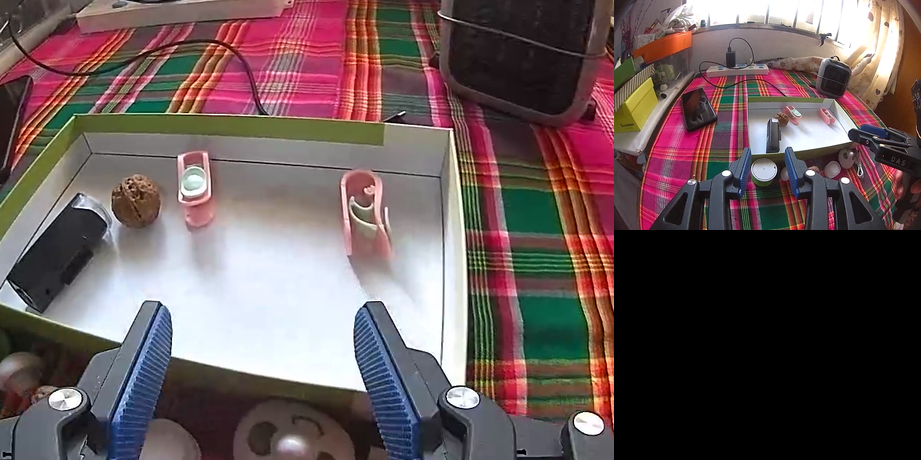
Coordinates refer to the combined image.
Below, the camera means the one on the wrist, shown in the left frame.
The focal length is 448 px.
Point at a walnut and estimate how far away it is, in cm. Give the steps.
Location: (135, 201)
Opposite edges: (136, 174), (136, 229)
Size in the image = 229 − 174 = 55 px
Actual size ≈ 3.0 cm
Depth = focal length × actual size ÷ size in the image = 448 × 3.0 ÷ 55 = 24.4 cm
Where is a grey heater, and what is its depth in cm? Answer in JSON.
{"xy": [524, 33], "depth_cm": 23.2}
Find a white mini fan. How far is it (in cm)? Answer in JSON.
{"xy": [293, 452], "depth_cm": 13.5}
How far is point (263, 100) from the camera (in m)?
0.326
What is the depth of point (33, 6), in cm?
56.5
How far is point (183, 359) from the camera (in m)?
0.151
